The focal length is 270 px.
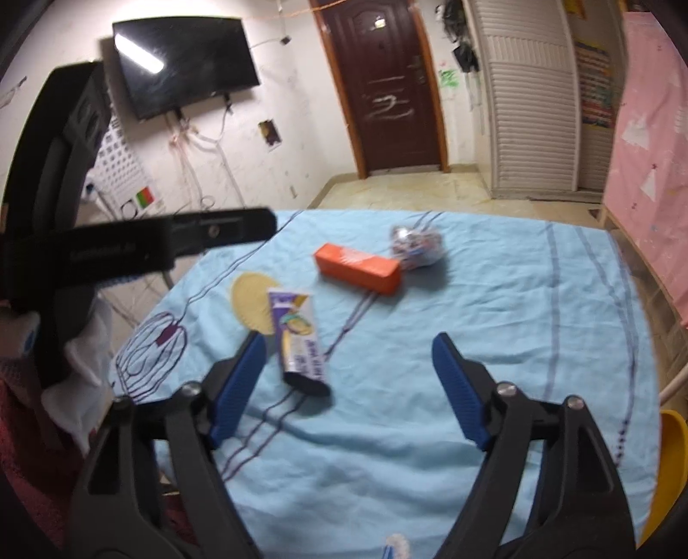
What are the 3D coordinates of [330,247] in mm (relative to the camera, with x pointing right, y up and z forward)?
(-19, 25, 278)

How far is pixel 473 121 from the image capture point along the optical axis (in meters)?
1.830

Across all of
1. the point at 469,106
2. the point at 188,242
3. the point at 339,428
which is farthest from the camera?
the point at 469,106

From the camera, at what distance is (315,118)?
2.243 meters

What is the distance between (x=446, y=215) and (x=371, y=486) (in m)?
0.298

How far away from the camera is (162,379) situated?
0.208m

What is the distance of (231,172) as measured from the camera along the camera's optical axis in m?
1.300

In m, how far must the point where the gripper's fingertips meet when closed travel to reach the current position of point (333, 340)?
0.087

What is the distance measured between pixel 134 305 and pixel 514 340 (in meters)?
1.112

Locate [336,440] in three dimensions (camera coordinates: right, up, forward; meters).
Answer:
(-0.007, -0.108, 0.143)

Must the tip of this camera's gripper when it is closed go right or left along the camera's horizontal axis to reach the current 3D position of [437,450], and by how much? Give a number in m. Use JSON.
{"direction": "right", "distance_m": 0.051}

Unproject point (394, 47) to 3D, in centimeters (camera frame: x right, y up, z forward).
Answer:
(39.6, 193.5, 166.2)

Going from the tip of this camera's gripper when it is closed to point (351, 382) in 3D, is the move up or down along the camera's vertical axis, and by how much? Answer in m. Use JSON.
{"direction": "down", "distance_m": 0.043}

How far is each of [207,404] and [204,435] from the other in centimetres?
1.1

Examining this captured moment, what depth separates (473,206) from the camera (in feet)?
5.657

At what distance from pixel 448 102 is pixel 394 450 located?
97.77 inches

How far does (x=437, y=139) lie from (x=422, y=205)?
815mm

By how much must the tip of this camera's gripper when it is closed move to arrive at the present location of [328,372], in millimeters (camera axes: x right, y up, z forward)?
(-16, -40, 61)

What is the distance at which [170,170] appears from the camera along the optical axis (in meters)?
0.915

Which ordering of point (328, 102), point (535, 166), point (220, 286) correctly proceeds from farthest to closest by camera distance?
point (328, 102) > point (535, 166) > point (220, 286)

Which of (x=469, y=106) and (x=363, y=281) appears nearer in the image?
(x=363, y=281)

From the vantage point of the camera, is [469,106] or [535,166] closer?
[535,166]

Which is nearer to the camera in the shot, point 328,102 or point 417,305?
point 417,305

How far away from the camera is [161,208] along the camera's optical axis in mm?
902

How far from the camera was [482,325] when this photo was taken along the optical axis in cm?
18.6

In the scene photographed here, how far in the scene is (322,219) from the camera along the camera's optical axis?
384mm
